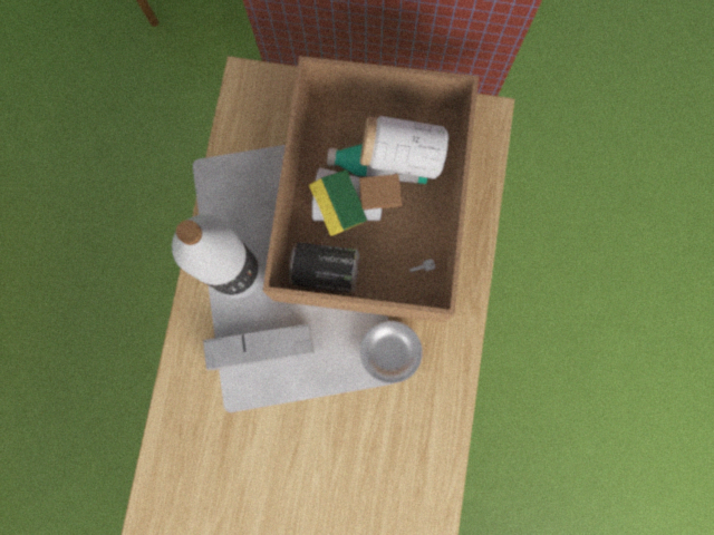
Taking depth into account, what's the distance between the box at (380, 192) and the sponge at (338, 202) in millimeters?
Somewhere around 76 millimetres.
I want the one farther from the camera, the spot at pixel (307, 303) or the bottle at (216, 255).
The spot at pixel (307, 303).
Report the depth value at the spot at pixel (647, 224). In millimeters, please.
The depth is 1792 millimetres.
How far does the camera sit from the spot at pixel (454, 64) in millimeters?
Looks like 1351 millimetres.
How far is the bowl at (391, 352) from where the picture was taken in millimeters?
Roughly 1064 millimetres.
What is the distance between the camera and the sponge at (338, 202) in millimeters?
It's roughly 981 millimetres from the lens.
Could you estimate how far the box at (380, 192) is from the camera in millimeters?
That's 1009 millimetres.
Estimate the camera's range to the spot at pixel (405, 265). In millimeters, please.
Looks like 1092 millimetres.
